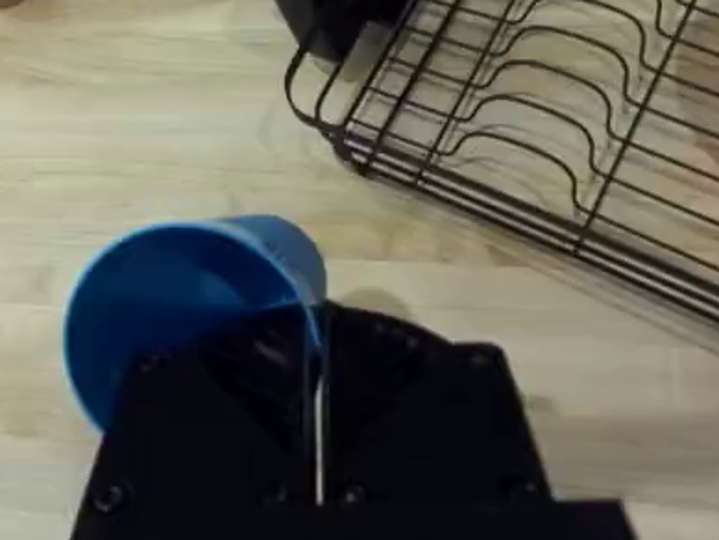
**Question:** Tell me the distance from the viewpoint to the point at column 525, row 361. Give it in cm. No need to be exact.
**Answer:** 43 centimetres.

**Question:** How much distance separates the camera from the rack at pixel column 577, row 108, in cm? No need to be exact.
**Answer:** 47 centimetres.

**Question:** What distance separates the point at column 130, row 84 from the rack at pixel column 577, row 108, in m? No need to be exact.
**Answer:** 0.34 metres.

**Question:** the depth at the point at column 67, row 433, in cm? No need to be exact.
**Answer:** 45 centimetres.

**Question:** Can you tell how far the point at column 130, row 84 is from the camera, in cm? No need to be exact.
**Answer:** 52 centimetres.

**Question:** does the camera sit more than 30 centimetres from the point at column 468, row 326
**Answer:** Yep.

